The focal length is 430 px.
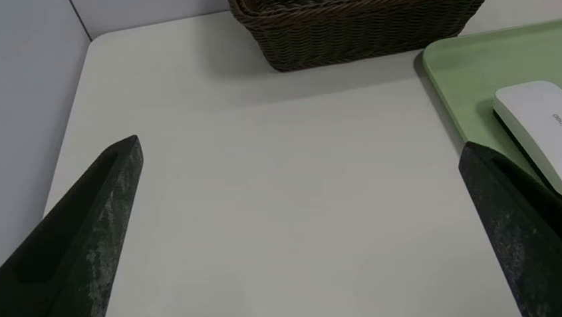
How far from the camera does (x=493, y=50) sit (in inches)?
19.48

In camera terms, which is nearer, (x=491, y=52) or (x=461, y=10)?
(x=461, y=10)

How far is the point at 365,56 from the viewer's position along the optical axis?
20.01 inches

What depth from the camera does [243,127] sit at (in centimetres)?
46.5

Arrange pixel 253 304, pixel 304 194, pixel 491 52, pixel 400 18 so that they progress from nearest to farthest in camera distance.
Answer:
pixel 253 304 < pixel 304 194 < pixel 400 18 < pixel 491 52

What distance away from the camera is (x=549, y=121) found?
383 mm

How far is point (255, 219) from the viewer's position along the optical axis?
39.1cm

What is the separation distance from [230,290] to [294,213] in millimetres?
89

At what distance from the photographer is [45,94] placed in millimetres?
482

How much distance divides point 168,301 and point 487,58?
419mm

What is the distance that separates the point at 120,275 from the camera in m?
0.370

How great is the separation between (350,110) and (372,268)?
0.595 ft

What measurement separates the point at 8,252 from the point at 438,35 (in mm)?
497

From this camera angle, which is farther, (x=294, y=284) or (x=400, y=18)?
(x=400, y=18)

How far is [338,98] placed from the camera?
0.477 meters

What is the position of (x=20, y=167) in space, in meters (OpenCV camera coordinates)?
(-0.258, 0.009, 0.415)

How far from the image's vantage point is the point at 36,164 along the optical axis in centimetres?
44.4

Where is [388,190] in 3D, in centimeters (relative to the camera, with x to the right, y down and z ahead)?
(9.8, 2.9, 39.5)

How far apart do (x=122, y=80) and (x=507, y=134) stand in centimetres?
44.4

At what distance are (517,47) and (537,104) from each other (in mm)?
127

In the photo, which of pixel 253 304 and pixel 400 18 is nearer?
pixel 253 304

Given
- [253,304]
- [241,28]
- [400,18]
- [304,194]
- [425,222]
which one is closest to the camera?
[253,304]

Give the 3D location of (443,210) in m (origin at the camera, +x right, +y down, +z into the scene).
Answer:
(0.141, 0.046, 0.375)
